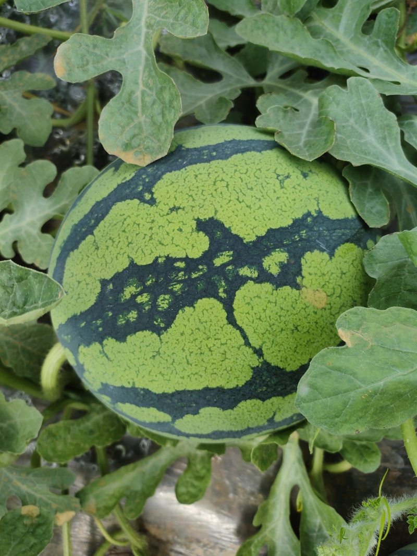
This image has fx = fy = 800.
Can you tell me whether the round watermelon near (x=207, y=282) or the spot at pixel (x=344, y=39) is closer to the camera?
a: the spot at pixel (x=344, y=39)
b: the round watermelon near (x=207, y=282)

b

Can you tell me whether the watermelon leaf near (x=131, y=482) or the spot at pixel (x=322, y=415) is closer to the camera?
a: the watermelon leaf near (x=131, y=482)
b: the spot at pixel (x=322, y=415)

b

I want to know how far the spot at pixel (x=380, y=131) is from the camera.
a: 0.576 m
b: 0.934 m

a

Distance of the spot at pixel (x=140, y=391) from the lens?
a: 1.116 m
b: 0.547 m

b

